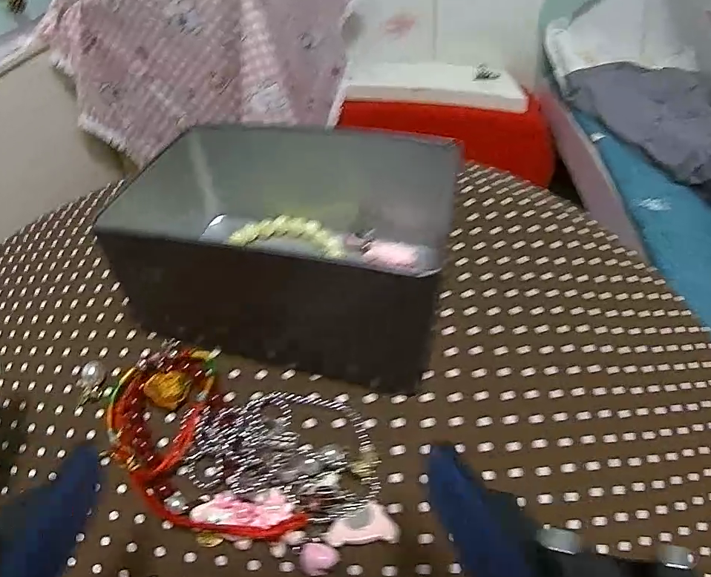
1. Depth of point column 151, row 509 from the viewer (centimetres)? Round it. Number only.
15
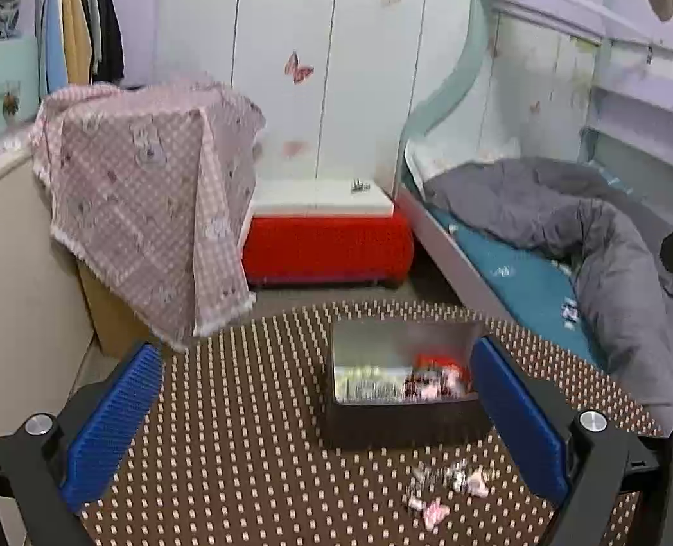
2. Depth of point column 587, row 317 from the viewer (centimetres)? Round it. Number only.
88
